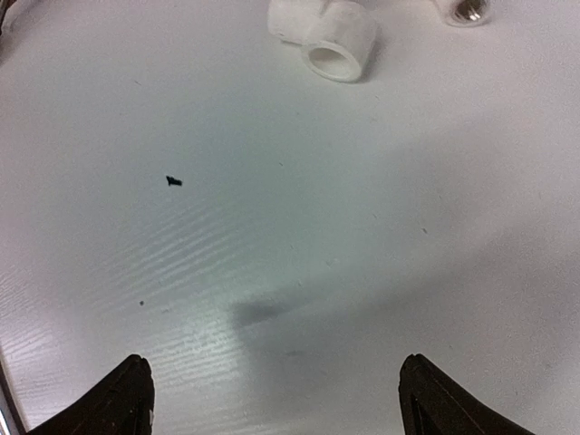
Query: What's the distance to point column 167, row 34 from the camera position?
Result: Close to 18.8 cm.
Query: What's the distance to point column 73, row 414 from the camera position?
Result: Close to 5.0 cm.
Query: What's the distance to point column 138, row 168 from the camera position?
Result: Close to 17.0 cm.
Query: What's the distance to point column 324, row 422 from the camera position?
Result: Close to 13.2 cm.
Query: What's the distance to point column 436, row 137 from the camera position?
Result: Close to 14.8 cm.
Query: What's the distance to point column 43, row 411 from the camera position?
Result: Close to 15.5 cm.
